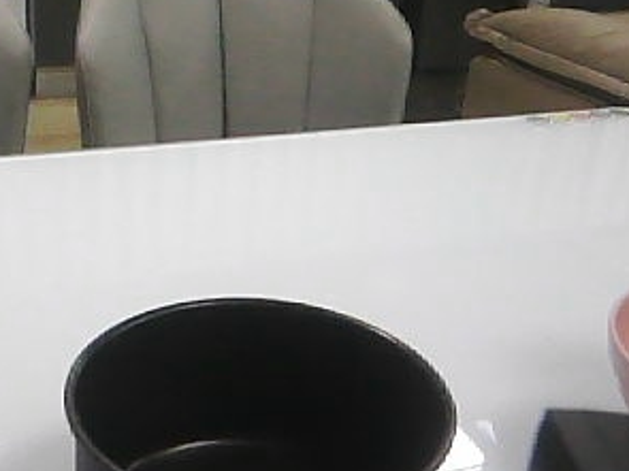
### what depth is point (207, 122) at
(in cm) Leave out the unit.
147.6

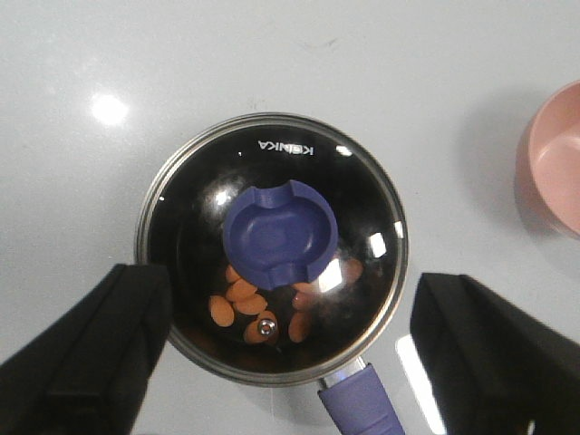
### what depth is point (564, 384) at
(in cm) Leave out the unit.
6.7

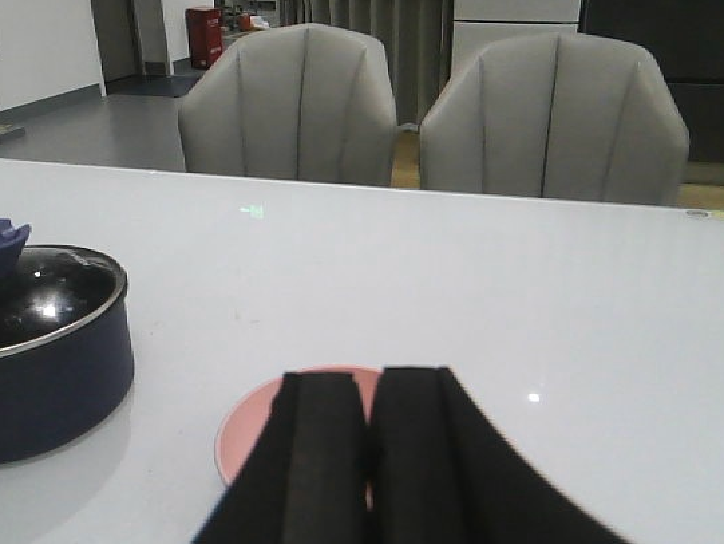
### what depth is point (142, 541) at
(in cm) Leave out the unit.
39.8

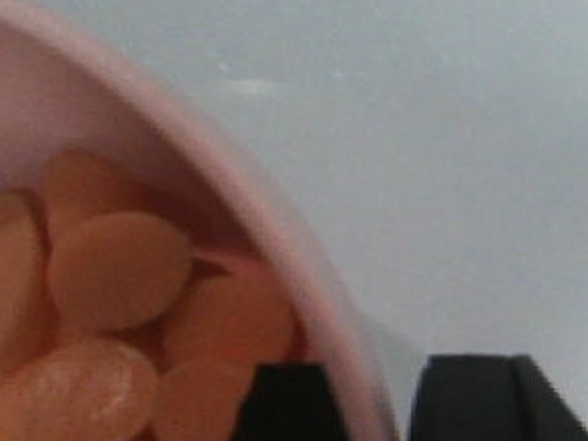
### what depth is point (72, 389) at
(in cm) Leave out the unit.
14.8

